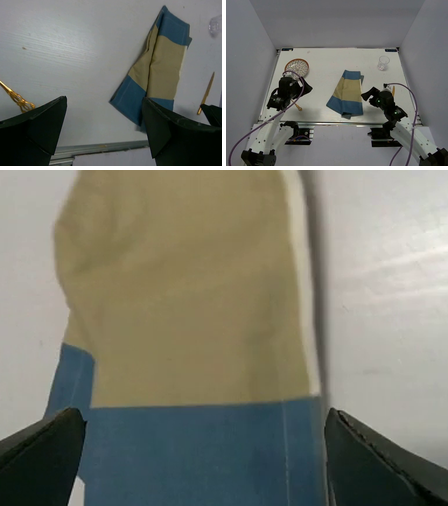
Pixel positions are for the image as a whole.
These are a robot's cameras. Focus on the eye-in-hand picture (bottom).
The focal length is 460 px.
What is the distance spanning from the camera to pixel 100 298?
322 millimetres

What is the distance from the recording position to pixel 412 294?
206 mm

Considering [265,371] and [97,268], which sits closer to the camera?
[265,371]

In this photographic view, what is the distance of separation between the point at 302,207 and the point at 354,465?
15.2 centimetres

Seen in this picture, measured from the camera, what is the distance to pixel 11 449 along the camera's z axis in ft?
0.340

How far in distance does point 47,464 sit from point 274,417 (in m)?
0.138

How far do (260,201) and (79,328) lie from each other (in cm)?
17.8

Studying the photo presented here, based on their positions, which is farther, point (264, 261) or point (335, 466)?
point (264, 261)

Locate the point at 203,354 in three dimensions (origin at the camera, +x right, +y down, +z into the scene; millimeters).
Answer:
(-11, 9, 258)

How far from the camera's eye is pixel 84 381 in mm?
347

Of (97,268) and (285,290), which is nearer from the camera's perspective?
(285,290)

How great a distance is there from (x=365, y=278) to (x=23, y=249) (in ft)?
1.109

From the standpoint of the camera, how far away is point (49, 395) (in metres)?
0.395

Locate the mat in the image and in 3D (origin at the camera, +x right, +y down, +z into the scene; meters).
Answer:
(189,294), at (-0.020, -0.025, 0.273)

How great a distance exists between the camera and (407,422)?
0.205 m

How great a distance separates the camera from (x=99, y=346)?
311 millimetres

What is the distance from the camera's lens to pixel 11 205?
1.483ft

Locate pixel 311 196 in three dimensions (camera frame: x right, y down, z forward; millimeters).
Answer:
(45, -72, 240)
